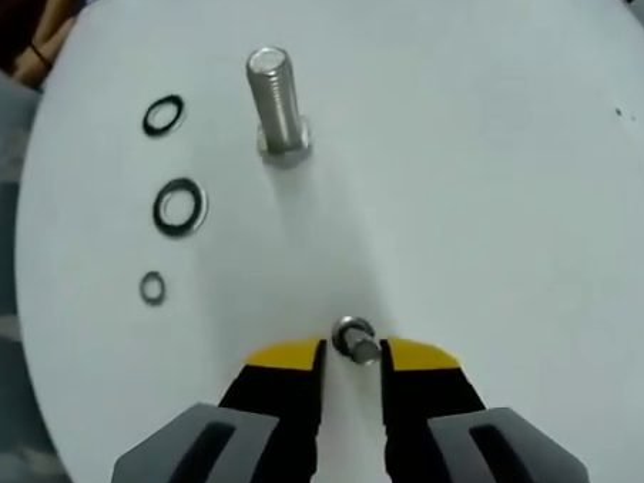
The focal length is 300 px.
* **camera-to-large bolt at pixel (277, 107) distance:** 12.7 centimeters.
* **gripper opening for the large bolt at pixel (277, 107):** 1.9 centimeters.
